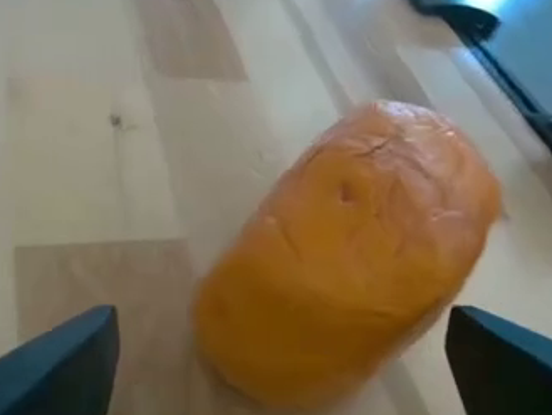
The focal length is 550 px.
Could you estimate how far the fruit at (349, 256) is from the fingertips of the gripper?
roughly 2.0 centimetres
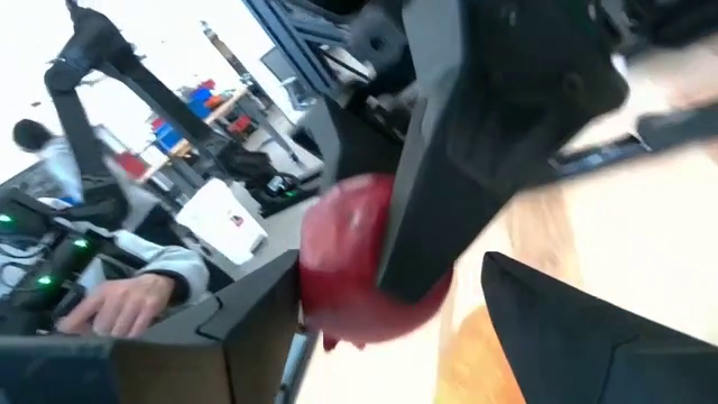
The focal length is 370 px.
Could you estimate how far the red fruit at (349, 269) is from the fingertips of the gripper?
roughly 2.3 centimetres
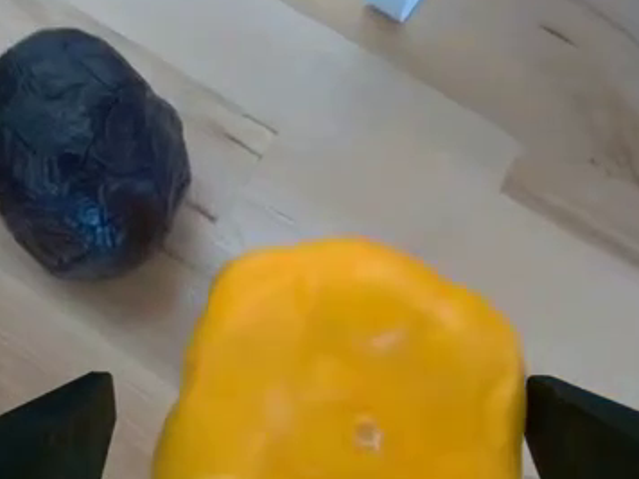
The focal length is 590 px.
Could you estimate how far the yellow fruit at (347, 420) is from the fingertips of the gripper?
roughly 1.0 centimetres
